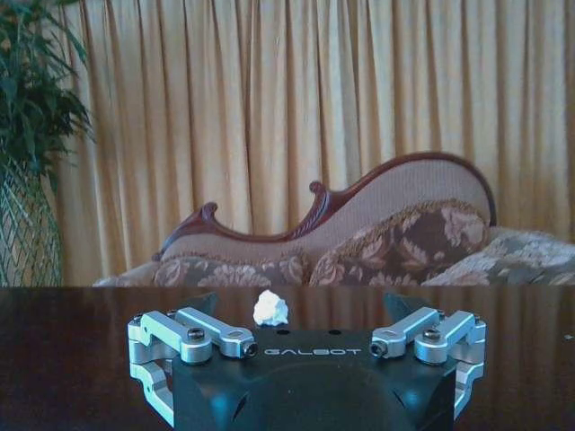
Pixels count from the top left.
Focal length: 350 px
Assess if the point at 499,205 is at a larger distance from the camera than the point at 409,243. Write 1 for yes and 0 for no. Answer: 1
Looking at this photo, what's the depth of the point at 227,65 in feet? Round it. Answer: Maybe 7 feet.
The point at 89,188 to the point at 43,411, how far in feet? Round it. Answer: My estimate is 8 feet.
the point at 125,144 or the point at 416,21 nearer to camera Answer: The point at 416,21 is the nearer one.
